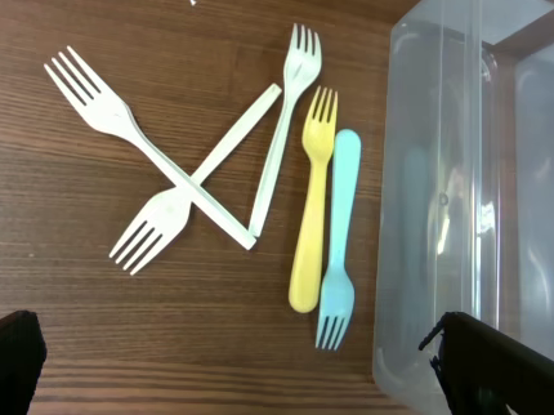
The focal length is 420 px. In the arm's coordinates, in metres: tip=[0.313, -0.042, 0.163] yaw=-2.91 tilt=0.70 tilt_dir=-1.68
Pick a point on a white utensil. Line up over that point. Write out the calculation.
White utensil: pixel (303, 61)
Going straight down, the gripper lands at: (162, 289)
Offset right in the picture ≈ 0.091 m
Offset up in the picture ≈ 0.161 m
Picture right, in the arm's axes = (cos(yaw), sin(yaw)) = (cos(-2.91), sin(-2.91)) = (-0.973, -0.230)
Picture up, in the arm's axes = (-sin(yaw), cos(yaw)) = (0.230, -0.973)
Move = offset right × picture right + offset up × picture up = 0.091 × (-0.973, -0.230) + 0.161 × (0.230, -0.973) = (-0.052, -0.178) m
Target = tip + move = (0.313, -0.042) + (-0.052, -0.178) = (0.261, -0.220) m
Distance to move = √((-0.052)² + (-0.178)²) = 0.185 m
Lined up already (within 0.02 m)? 0.185 ≥ 0.02, so no
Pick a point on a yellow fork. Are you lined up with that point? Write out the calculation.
Yellow fork: pixel (321, 120)
Going straight down, the gripper lands at: (162, 289)
Offset right in the picture ≈ 0.110 m
Offset up in the picture ≈ 0.121 m
Picture right, in the arm's axes = (cos(yaw), sin(yaw)) = (cos(-2.91), sin(-2.91)) = (-0.973, -0.230)
Picture up, in the arm's axes = (-sin(yaw), cos(yaw)) = (0.230, -0.973)
Move = offset right × picture right + offset up × picture up = 0.110 × (-0.973, -0.230) + 0.121 × (0.230, -0.973) = (-0.079, -0.143) m
Target = tip + move = (0.313, -0.042) + (-0.079, -0.143) = (0.234, -0.185) m
Distance to move = √((-0.079)² + (-0.143)²) = 0.163 m
Lined up (within 0.02 m)? 0.163 ≥ 0.02, so no
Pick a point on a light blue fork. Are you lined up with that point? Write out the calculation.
Light blue fork: pixel (338, 288)
Going straight down, the gripper lands at: (162, 289)
Offset right in the picture ≈ 0.118 m
Offset up in the picture ≈ 0.000 m
Picture right, in the arm's axes = (cos(yaw), sin(yaw)) = (cos(-2.91), sin(-2.91)) = (-0.973, -0.230)
Picture up, in the arm's axes = (-sin(yaw), cos(yaw)) = (0.230, -0.973)
Move = offset right × picture right + offset up × picture up = 0.118 × (-0.973, -0.230) + 0.000 × (0.230, -0.973) = (-0.115, -0.027) m
Target = tip + move = (0.313, -0.042) + (-0.115, -0.027) = (0.198, -0.069) m
Distance to move = √((-0.115)² + (-0.027)²) = 0.118 m
Lined up (within 0.02 m)? 0.118 ≥ 0.02, so no
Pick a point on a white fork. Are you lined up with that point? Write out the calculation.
White fork: pixel (103, 110)
Going straight down, the gripper lands at: (162, 289)
Offset right in the picture ≈ -0.044 m
Offset up in the picture ≈ 0.111 m
Picture right, in the arm's axes = (cos(yaw), sin(yaw)) = (cos(-2.91), sin(-2.91)) = (-0.973, -0.230)
Picture up, in the arm's axes = (-sin(yaw), cos(yaw)) = (0.230, -0.973)
Move = offset right × picture right + offset up × picture up = -0.044 × (-0.973, -0.230) + 0.111 × (0.230, -0.973) = (0.068, -0.098) m
Target = tip + move = (0.313, -0.042) + (0.068, -0.098) = (0.381, -0.140) m
Distance to move = √(0.068² + (-0.098)²) = 0.119 m
Lined up (within 0.02 m)? 0.119 ≥ 0.02, so no
